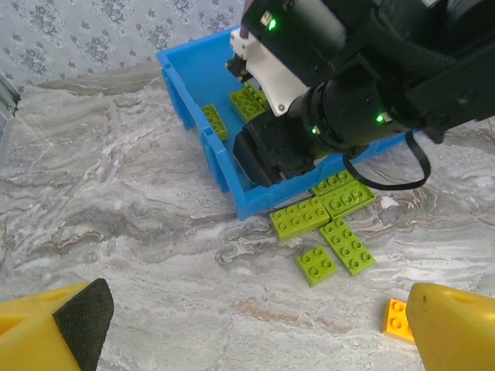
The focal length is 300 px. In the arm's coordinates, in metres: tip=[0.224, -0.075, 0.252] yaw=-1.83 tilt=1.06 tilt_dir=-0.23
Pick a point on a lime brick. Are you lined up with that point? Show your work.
Lime brick: pixel (354, 256)
Where the gripper would land if it went straight down: (270, 367)
Gap right in the picture ≈ 0.097 m
Gap up in the picture ≈ 0.106 m
Picture right, in the arm's axes = (cos(yaw), sin(yaw)) = (cos(-1.83), sin(-1.83)) = (-0.256, -0.967)
Picture up, in the arm's axes = (-sin(yaw), cos(yaw)) = (0.967, -0.256)
Move = gap right * picture right + gap up * picture up = 0.097 * (-0.256, -0.967) + 0.106 * (0.967, -0.256) = (0.078, -0.121) m
New position = tip + move = (0.224, -0.075) + (0.078, -0.121) = (0.302, -0.196) m
Length of the move = sqrt(0.078^2 + (-0.121)^2) = 0.144 m
Lined up (within 0.02 m)? 0.144 >= 0.02, so no
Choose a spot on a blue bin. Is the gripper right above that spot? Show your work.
Blue bin: pixel (196, 76)
Where the gripper would land if it went straight down: (270, 367)
Gap right in the picture ≈ -0.096 m
Gap up in the picture ≈ 0.363 m
Picture right, in the arm's axes = (cos(yaw), sin(yaw)) = (cos(-1.83), sin(-1.83)) = (-0.256, -0.967)
Picture up, in the arm's axes = (-sin(yaw), cos(yaw)) = (0.967, -0.256)
Move = gap right * picture right + gap up * picture up = -0.096 * (-0.256, -0.967) + 0.363 * (0.967, -0.256) = (0.376, 0.000) m
New position = tip + move = (0.224, -0.075) + (0.376, 0.000) = (0.600, -0.075) m
Length of the move = sqrt(0.376^2 + 0.000^2) = 0.376 m
Lined up (within 0.02 m)? 0.376 >= 0.02, so no
